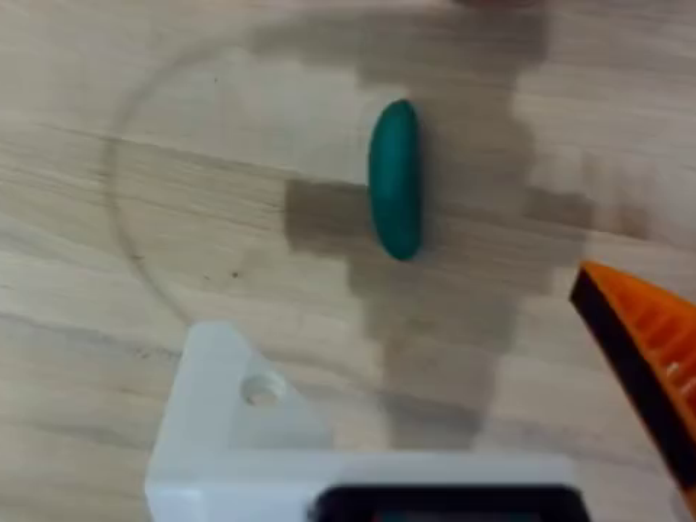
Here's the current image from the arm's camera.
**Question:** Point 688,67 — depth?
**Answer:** around 0.312 meters

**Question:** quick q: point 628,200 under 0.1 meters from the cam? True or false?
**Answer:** false

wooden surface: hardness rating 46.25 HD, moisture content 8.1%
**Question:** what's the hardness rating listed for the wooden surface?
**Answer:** 46.25 HD

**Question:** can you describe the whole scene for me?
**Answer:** the camera looks down at a pale wood surface with a faint curved mark and a shadow across it. a teal-green elongated object sits near the upper middle. a white bracket with a hole and a black part pokes in at the bottom, and an orange piece with a black edge comes in from the right.

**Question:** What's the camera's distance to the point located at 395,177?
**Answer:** around 0.303 meters

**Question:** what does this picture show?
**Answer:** a smooth, dark green, slightly curved oblong object lies on a light wooden surface, with a white bracket and an orange and black gripper part at the edges.

